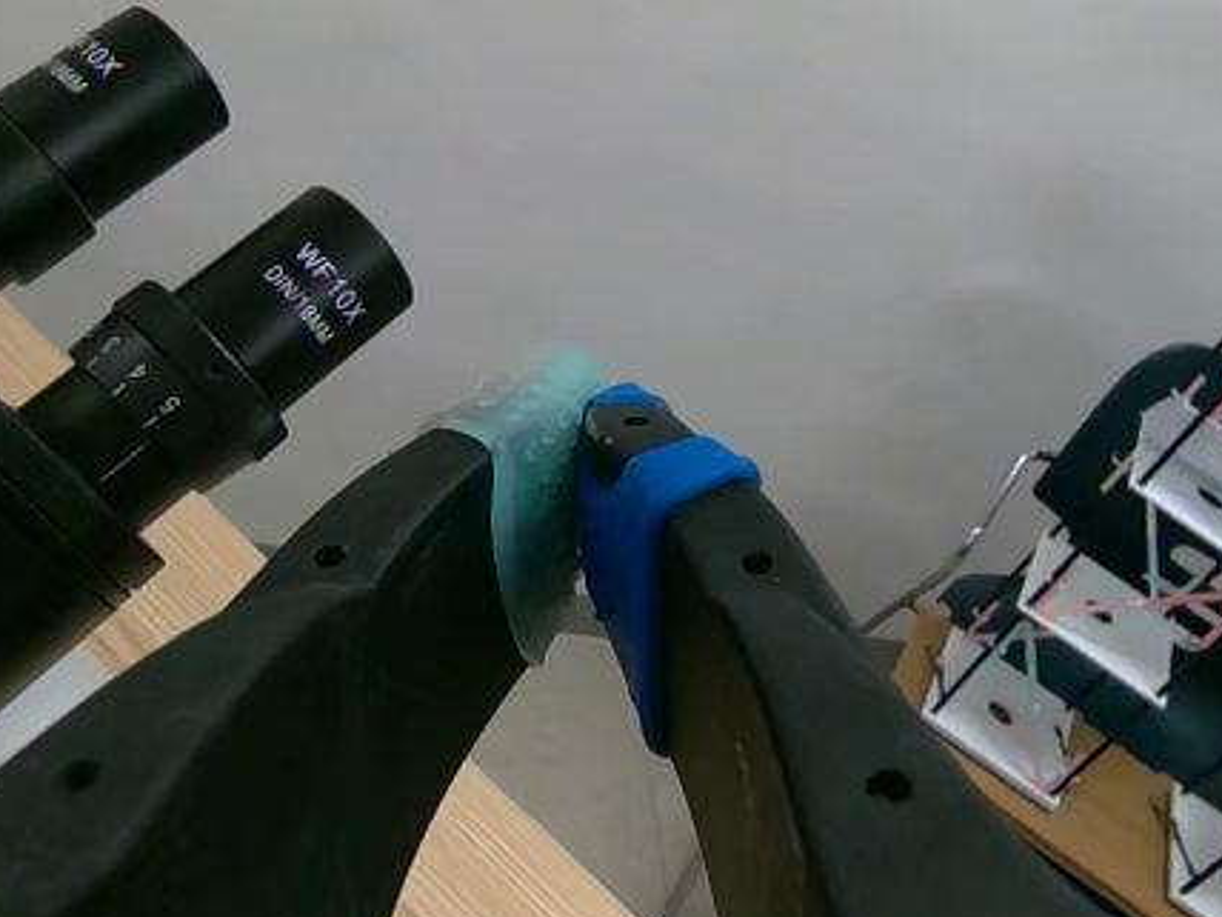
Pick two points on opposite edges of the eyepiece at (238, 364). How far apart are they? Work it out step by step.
Physical size ≈ 2.8 cm
Endpoints: (160, 286), (283, 409)
Size in pixels = √((283 − 160)² + (409 − 286)²) = 174 px
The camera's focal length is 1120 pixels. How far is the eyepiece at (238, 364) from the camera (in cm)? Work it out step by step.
Depth = focal length × physical size ÷ size in pixels = 1120 × 2.8 ÷ 174 = 18.0 cm
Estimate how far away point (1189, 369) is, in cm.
112.9
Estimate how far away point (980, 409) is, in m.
1.430
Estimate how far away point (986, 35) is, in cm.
111.2
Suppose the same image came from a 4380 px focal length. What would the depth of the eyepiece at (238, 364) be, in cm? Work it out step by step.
Depth = focal length × physical size ÷ size in pixels = 4380 × 2.8 ÷ 174 = 70.5 cm
